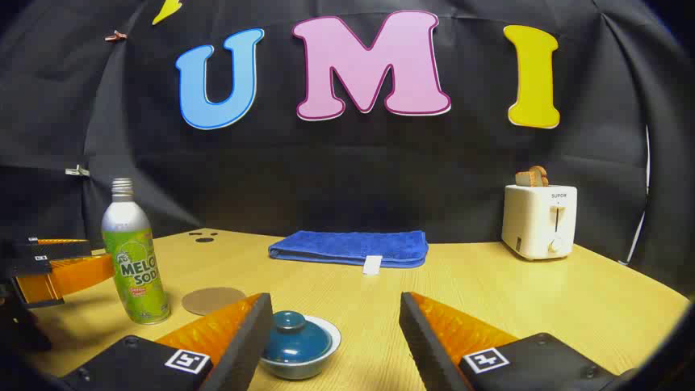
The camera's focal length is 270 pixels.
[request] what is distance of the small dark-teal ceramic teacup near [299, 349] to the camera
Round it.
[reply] 16 cm.
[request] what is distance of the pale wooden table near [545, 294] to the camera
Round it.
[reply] 29 cm.
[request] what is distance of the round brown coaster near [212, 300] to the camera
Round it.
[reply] 33 cm.
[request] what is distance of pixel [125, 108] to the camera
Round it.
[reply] 75 cm.
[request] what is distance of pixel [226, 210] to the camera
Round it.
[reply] 79 cm.
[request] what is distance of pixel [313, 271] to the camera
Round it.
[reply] 50 cm.
